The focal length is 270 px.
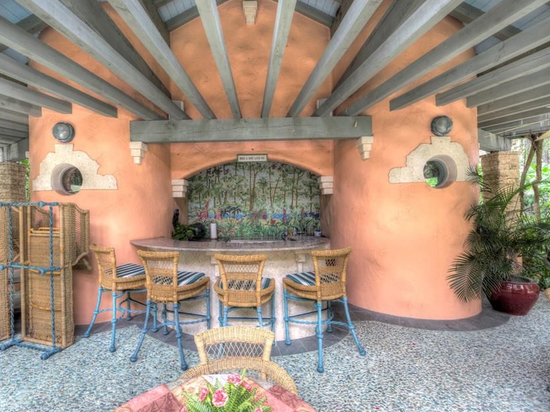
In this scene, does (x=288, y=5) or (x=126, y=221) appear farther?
(x=126, y=221)

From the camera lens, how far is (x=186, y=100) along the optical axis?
446 cm

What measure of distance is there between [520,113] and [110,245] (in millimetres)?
6511

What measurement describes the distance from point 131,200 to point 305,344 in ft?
9.73

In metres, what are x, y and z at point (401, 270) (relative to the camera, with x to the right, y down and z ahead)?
(1.71, 0.89, 3.84)

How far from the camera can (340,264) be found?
2802 millimetres

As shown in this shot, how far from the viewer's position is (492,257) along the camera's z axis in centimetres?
358

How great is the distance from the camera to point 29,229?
2933 mm

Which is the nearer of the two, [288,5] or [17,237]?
[288,5]

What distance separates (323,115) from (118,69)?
2507 mm

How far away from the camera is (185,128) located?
3623 mm

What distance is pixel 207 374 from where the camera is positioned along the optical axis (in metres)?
1.43

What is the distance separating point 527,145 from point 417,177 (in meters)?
7.93

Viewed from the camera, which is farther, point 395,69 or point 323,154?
point 323,154

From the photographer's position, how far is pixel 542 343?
3270 millimetres

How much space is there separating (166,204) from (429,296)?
4.10 meters

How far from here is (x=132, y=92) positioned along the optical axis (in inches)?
142

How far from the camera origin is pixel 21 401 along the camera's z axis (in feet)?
6.71

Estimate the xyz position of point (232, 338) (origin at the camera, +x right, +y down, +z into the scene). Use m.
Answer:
(-0.27, 0.80, 1.60)

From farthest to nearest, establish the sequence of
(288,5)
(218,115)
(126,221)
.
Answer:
(218,115) > (126,221) > (288,5)

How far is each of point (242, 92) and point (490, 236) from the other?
4127 millimetres

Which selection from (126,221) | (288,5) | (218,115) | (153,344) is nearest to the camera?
(288,5)

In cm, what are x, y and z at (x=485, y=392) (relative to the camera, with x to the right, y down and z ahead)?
(175, 157, 241)
